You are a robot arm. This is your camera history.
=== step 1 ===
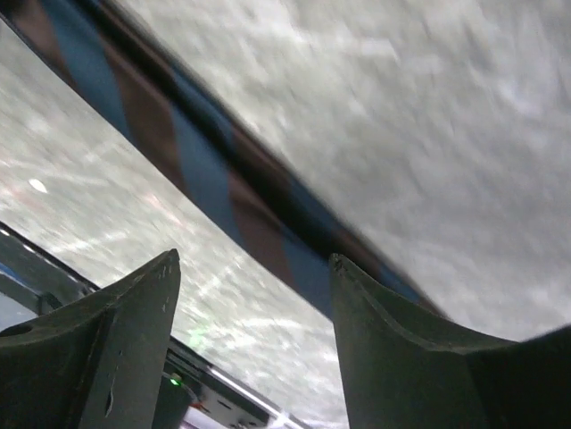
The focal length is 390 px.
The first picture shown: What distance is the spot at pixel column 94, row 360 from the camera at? 74mm.
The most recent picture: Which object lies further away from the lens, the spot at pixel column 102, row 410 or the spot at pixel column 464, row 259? The spot at pixel column 464, row 259.
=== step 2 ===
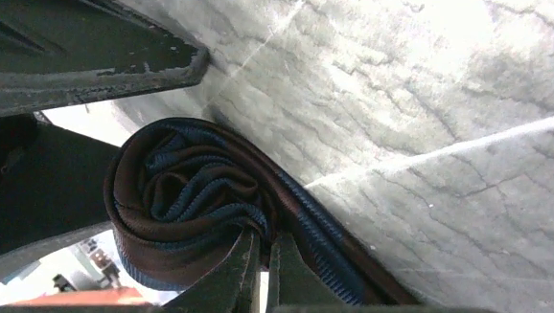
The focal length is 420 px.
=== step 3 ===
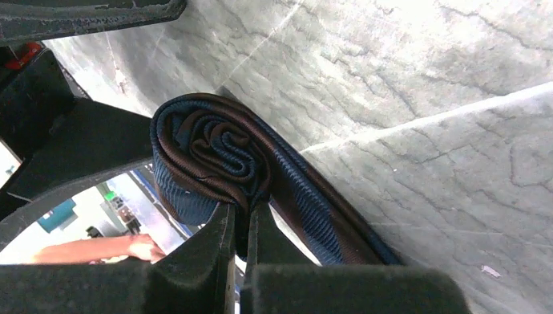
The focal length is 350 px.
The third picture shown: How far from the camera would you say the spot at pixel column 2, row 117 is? 159mm.
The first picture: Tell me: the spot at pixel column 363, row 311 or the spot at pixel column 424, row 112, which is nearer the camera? The spot at pixel column 363, row 311.
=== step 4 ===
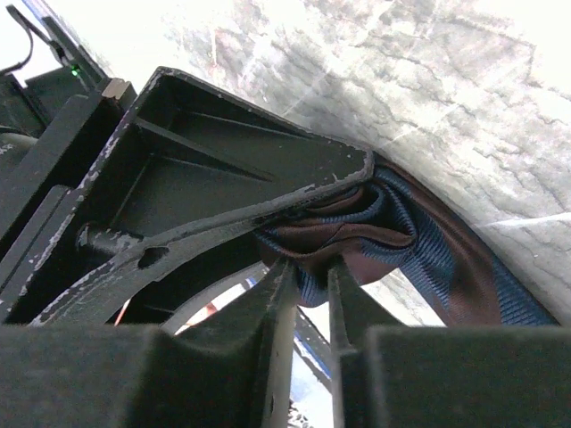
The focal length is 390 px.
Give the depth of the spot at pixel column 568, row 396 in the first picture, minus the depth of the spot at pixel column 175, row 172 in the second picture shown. -98mm.
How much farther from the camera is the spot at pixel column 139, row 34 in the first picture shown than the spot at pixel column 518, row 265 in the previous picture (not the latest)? 47mm.
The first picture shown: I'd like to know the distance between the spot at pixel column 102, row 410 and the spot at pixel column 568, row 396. 80mm.
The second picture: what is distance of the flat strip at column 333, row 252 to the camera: 124mm.
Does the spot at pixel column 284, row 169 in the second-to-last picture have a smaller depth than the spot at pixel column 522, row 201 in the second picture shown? No.
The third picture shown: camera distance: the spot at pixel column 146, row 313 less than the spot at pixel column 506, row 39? Yes.
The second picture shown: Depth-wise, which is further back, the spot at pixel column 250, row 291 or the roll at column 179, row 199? The roll at column 179, row 199.
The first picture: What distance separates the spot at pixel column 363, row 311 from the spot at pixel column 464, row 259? 91mm.
